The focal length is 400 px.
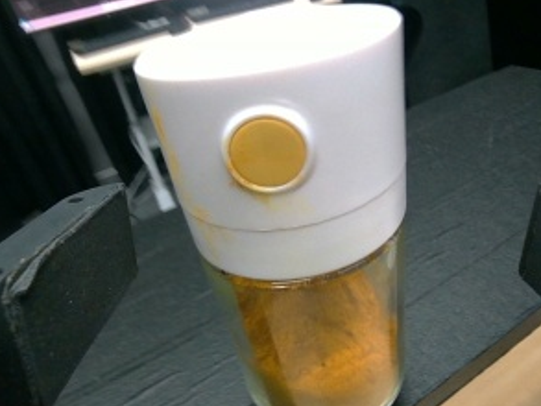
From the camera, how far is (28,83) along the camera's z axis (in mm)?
2046

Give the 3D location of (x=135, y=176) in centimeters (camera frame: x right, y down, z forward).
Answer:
(-79.9, -16.0, 243.4)

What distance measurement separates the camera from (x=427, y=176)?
0.570m

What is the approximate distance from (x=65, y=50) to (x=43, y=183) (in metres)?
0.727

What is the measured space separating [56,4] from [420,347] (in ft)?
6.814

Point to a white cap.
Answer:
[300, 216]

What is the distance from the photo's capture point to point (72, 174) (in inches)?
90.83

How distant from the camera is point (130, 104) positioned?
6.805 feet

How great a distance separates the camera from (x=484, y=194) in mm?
508

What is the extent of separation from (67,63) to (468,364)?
2290mm

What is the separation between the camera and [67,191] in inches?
91.98

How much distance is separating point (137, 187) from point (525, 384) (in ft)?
7.511

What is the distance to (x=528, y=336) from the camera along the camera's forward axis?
1.139ft

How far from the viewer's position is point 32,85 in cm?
206.2

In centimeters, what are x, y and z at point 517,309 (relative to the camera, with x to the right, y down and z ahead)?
(23.2, 10.0, 36.2)

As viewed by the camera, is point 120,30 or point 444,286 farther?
point 120,30

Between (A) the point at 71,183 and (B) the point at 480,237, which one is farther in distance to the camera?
(A) the point at 71,183

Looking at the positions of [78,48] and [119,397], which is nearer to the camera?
[119,397]
